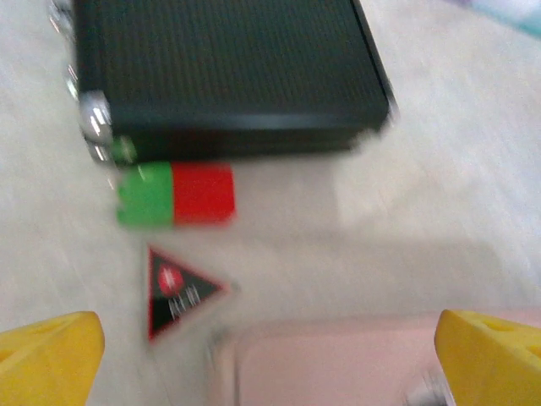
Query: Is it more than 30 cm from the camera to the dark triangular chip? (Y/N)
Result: N
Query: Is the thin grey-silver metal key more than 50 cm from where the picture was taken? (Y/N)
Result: No thin grey-silver metal key in view, so I can't say.
